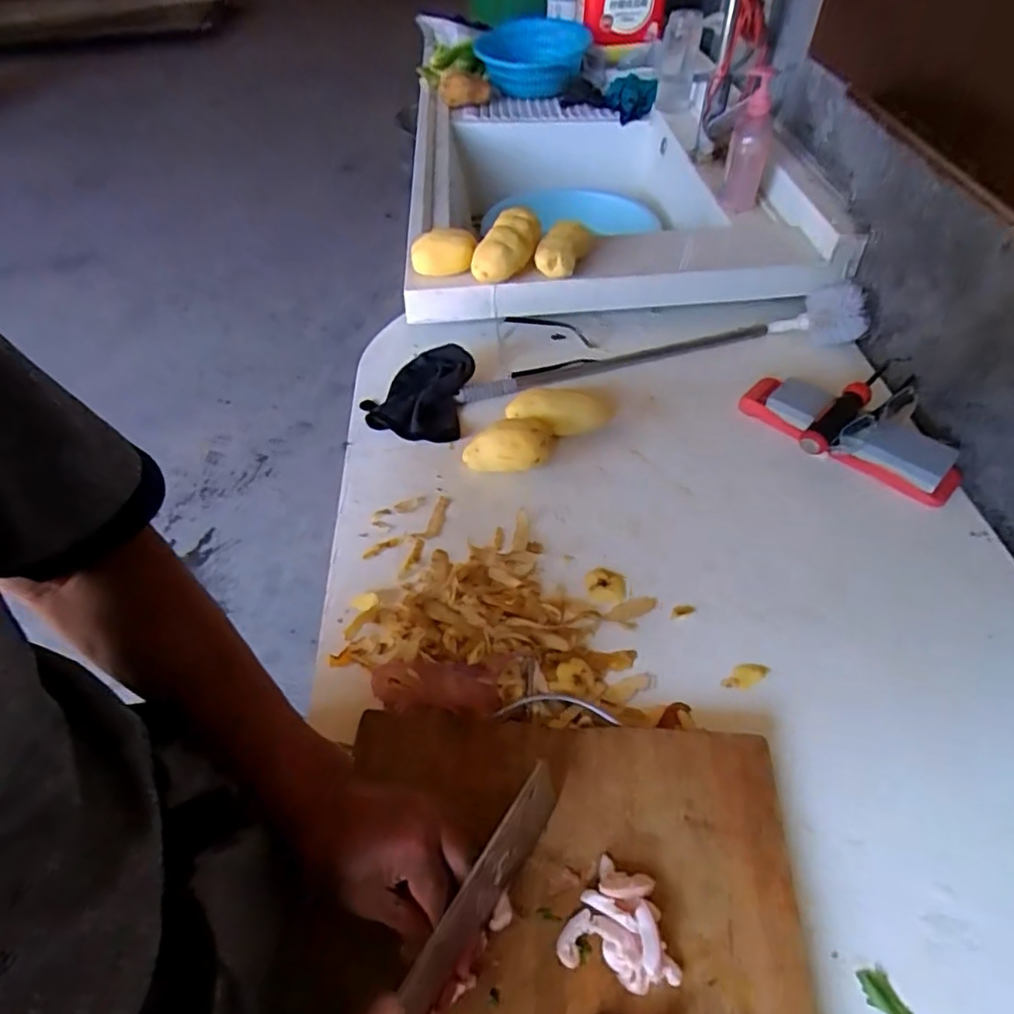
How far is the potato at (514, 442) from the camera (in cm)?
70.3
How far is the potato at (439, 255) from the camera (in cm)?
84.1
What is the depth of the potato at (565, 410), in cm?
74.4
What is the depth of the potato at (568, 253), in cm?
83.8
